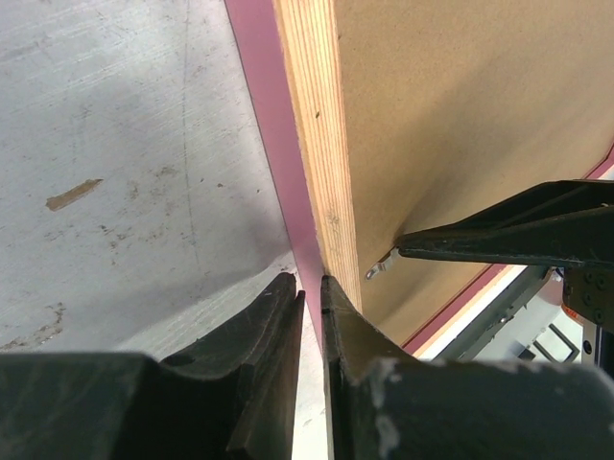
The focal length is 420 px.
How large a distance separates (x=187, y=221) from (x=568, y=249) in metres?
0.126

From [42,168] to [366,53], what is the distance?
0.088m

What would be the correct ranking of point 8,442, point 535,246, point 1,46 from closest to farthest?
point 8,442 < point 1,46 < point 535,246

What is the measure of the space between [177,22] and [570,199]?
156 millimetres

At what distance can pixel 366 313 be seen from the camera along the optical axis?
8.22 inches

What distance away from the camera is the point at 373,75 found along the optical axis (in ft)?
0.414

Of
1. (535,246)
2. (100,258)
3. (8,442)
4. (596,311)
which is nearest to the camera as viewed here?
(8,442)

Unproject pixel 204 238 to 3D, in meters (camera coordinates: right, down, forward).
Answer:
(-0.031, 0.003, 0.128)

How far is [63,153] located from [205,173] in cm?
3.5

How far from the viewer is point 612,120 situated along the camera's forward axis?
1.059ft

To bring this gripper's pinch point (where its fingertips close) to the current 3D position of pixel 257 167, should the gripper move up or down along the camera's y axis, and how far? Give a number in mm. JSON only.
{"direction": "up", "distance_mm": 38}

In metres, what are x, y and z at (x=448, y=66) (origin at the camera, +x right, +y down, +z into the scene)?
(0.051, -0.059, 0.148)

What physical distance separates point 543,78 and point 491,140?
0.141ft

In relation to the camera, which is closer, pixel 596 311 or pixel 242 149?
pixel 242 149

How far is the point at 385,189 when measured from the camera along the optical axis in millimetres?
161

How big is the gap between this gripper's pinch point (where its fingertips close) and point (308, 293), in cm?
2.5

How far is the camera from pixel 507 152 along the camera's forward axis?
22.0 cm

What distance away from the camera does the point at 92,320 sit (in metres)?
0.118

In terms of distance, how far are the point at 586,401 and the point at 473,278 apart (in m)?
0.288

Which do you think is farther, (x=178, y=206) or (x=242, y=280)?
(x=242, y=280)

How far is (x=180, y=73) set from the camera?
3.78 inches

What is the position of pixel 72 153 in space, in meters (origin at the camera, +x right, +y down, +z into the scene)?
(-0.050, -0.016, 0.091)

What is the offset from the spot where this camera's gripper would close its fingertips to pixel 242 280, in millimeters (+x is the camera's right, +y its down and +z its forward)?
(-24, -1, 1)

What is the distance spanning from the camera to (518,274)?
0.434 meters

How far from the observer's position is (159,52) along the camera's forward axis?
91mm

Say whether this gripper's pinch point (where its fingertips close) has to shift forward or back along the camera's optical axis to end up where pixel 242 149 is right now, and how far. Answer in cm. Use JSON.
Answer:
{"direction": "back", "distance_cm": 3.0}

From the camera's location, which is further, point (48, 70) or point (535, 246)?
point (535, 246)
